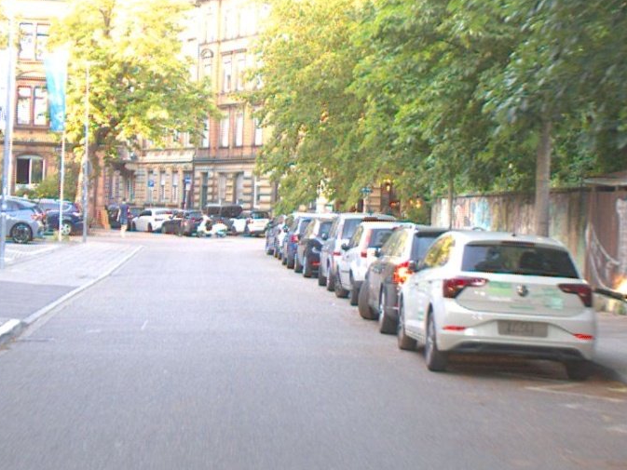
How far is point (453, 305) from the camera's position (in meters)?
15.5

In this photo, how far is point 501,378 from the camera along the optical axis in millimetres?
14938

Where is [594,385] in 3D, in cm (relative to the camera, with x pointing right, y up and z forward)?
(267, -136, 1454)

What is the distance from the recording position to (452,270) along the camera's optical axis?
1584cm

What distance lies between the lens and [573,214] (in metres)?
30.9

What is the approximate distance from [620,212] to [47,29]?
172 feet

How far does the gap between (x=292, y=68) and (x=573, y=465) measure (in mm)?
40750

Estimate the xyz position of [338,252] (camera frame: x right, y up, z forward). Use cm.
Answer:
(51, -36, 3141)

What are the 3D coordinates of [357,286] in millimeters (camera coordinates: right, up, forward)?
(761, -860, 26582)

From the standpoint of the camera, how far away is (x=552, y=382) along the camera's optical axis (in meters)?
14.7

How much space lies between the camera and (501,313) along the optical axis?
15205mm

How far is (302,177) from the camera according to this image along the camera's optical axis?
5041 centimetres

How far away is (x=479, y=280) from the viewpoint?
1516 centimetres

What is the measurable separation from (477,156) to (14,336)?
13.4 meters

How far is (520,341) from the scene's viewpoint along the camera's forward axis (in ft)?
50.7
